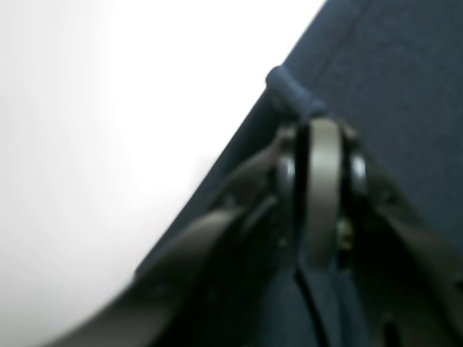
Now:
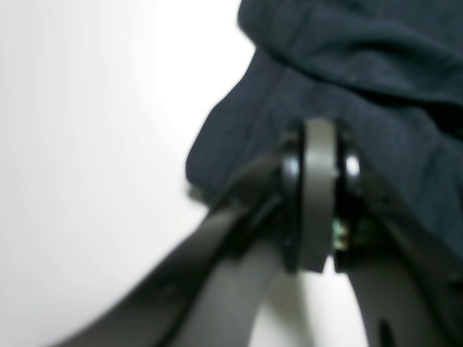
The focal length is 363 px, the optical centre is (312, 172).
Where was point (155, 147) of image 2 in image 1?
[103, 248]
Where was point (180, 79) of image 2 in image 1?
[131, 190]
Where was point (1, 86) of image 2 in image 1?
out of view
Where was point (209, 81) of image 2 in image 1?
[156, 194]
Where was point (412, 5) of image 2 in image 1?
hidden
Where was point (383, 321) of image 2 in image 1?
on the gripper
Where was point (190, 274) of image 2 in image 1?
on the gripper
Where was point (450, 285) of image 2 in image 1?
on the gripper
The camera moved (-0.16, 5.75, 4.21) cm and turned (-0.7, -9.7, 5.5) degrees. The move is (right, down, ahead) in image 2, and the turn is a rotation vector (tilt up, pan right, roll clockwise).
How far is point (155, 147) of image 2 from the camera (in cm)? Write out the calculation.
In image 1: (103, 248)
Lens distortion: small
Corrected for the turn = (103, 248) rotated by (0.7, 9.7, -5.5) degrees = (186, 253)
Parallax in y = 253 - 147 = 106 px
Pixels from centre = 253 - 172 = 81 px
Depth = (focal length · move down - pixels from centre · move ahead) / parallax = (363 · 5.75 - 81 · 4.21) / 106 = (2087.25 - 341.01) / 106 = 1746.24 / 106 = 16.5 cm
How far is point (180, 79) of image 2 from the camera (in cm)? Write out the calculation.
In image 1: (131, 190)
Lens distortion: small
Corrected for the turn = (131, 190) rotated by (0.7, 9.7, -5.5) degrees = (205, 198)
Parallax in y = 198 - 79 = 119 px
Pixels from centre = 198 - 172 = 26 px
Depth = (focal length · move down - pixels from centre · move ahead) / parallax = (363 · 5.75 - 26 · 4.21) / 119 = (2087.25 - 109.46) / 119 = 1977.79 / 119 = 16.6 cm
